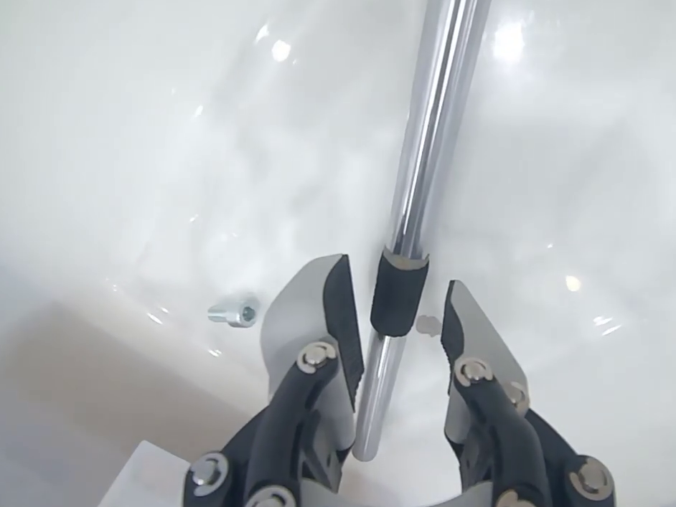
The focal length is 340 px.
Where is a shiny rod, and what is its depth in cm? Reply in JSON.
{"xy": [440, 95], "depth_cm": 10.5}
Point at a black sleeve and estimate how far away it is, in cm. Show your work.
Position in the image: (396, 309)
Edges: (374, 289), (419, 300)
Size in the image = sqrt((419 - 374)**2 + (300 - 289)**2) = 46 px
Physical size ~ 1.8 cm
Distance = focal length * physical size / size in the image = 340 * 1.8 / 46 = 13.3 cm
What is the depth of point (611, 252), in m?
0.128
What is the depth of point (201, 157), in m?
0.128
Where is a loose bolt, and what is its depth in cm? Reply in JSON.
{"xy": [235, 312], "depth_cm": 16.2}
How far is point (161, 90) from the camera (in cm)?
11.5
